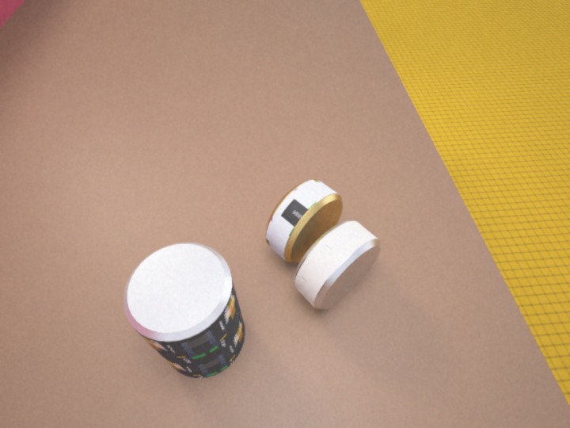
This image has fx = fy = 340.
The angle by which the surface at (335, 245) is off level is 12°.
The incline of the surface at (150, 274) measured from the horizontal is 0°.
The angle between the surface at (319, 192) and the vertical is 73°.
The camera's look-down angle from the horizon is 53°.
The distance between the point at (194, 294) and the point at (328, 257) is 111 mm.
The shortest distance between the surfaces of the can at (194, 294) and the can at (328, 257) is 53 mm.
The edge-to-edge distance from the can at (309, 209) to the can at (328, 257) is 19 mm.
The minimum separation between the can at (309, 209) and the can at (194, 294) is 60 mm.
